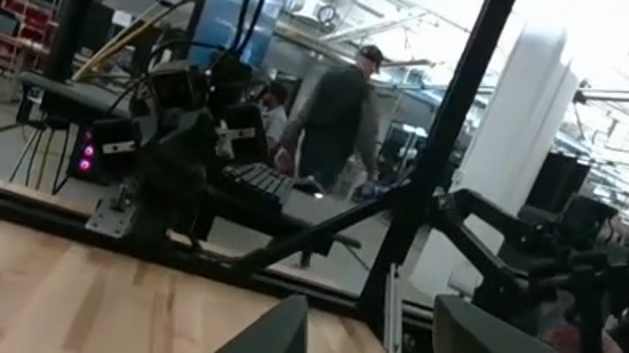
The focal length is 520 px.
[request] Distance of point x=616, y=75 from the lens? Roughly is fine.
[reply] approx. 193 inches
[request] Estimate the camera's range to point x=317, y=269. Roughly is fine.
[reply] approx. 37 inches
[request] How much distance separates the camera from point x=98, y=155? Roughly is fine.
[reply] approx. 23 inches
